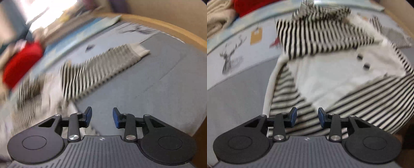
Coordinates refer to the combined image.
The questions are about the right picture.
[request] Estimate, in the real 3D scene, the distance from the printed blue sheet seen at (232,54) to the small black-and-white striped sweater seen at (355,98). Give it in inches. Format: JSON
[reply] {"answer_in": 18.9}
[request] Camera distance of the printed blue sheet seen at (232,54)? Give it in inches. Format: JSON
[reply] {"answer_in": 12.2}
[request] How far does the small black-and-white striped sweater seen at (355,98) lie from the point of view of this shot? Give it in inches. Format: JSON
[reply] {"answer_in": 8.5}
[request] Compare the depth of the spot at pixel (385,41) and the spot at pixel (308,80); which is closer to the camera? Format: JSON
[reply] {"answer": "spot at pixel (308,80)"}
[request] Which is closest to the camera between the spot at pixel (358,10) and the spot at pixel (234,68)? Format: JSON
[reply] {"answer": "spot at pixel (234,68)"}
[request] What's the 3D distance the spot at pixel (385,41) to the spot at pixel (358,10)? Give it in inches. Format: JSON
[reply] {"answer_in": 14.4}
